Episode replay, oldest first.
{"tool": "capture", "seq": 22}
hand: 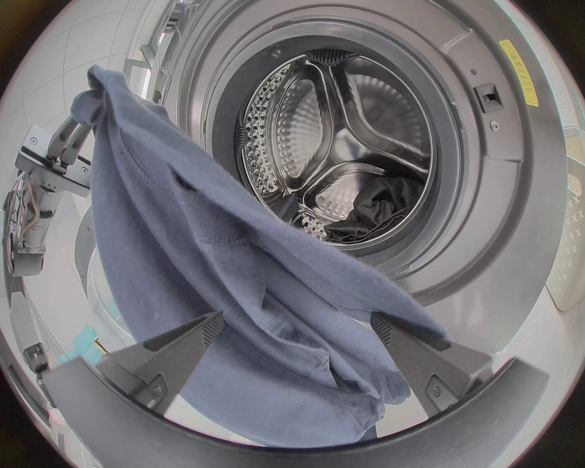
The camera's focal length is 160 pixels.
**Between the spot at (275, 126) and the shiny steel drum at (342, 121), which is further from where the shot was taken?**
Farther: the spot at (275, 126)

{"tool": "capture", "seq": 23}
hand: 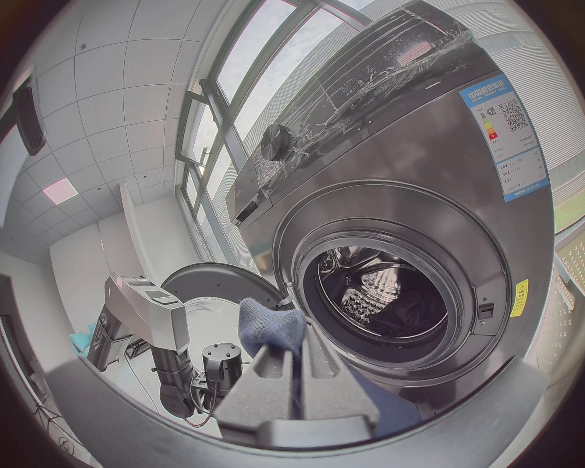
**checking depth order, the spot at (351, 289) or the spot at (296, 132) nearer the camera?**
The spot at (296, 132) is closer to the camera.

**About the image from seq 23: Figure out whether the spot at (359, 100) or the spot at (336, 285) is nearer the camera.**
The spot at (359, 100) is in front.

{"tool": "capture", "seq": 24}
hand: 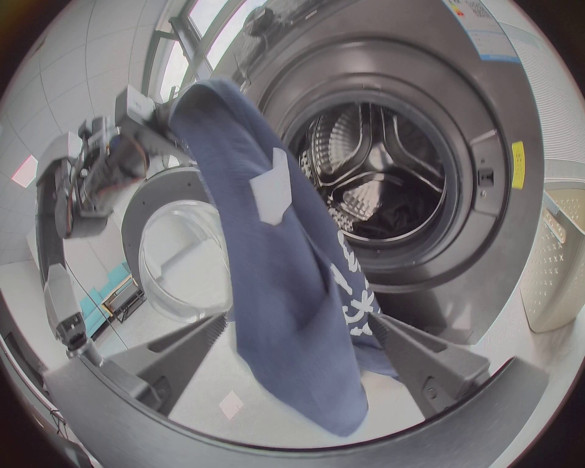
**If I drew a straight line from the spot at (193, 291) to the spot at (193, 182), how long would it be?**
Close to 28.5cm.

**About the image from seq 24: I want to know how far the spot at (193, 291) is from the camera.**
The camera is 37.8cm from the spot at (193, 291).

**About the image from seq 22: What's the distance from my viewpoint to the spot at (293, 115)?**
Roughly 40.1cm.

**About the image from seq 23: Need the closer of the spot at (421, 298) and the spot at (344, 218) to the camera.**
I'd say the spot at (344, 218).

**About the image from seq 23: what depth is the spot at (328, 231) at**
24.8cm or so.

